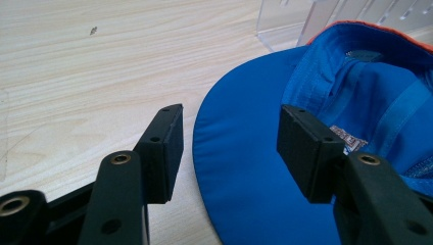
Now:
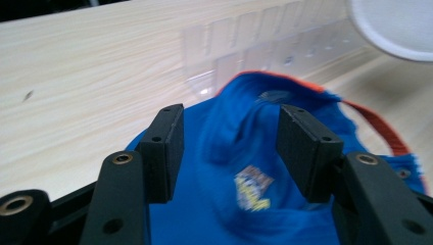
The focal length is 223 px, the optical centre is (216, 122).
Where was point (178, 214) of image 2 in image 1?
[260, 164]
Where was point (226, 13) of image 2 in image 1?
out of view
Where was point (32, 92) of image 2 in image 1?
[97, 27]
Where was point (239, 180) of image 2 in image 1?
hidden
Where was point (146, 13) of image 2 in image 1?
out of view
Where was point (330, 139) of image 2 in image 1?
on the gripper
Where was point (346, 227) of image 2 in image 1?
on the gripper
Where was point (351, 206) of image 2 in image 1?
on the gripper
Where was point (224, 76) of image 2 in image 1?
[315, 24]
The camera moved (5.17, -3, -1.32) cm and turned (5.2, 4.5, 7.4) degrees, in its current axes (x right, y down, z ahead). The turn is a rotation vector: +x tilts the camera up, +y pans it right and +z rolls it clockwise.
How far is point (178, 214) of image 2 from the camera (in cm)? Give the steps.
Same point in image 1: (260, 164)
Lens distortion: small
With the camera's turn undone = (260, 164) rotated by (-5.2, -4.5, -7.4) degrees = (249, 180)
Disparity in x = 249 - 178 = 71 px
Pixels from centre = 249 - 216 = 33 px
Depth = (focal length * move right - pixels from centre * move ahead) / disparity = (223 * 5.17 - 33 * (-1.32)) / 71 = (1152.91 - (-43.56)) / 71 = 1196.47 / 71 = 16.9 cm
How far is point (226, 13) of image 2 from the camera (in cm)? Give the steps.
Same point in image 1: out of view, so can't triangulate
Depth by eye: about 41.4 cm
